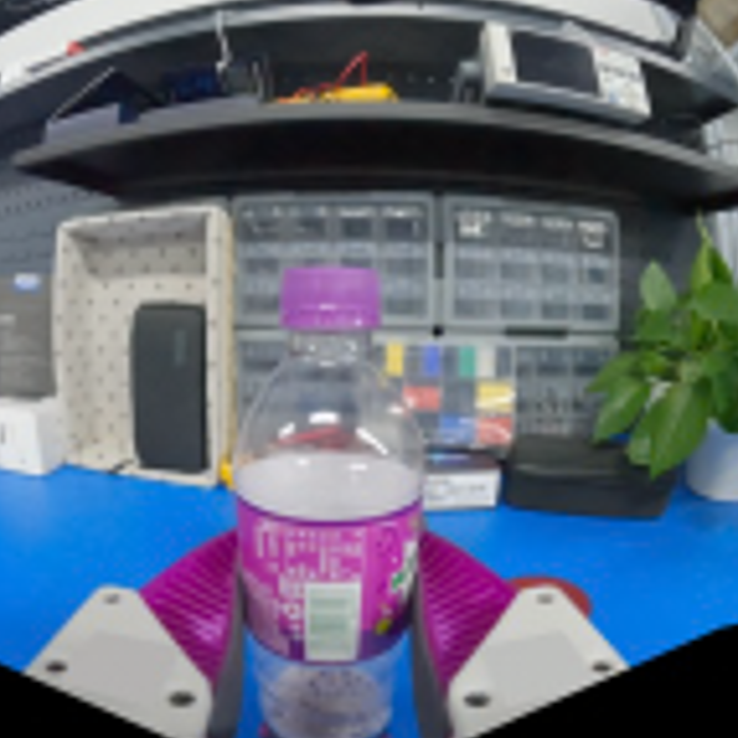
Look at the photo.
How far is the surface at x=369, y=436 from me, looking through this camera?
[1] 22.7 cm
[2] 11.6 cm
2

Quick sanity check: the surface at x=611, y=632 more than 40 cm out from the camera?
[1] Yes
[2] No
2

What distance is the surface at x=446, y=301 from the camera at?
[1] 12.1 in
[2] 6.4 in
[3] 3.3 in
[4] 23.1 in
4

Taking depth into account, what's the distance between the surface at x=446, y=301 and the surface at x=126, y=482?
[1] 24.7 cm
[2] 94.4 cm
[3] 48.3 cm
3

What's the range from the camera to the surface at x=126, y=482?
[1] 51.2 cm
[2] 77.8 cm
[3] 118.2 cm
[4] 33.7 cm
1

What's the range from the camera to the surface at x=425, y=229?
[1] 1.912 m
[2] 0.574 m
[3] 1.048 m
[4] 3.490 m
2

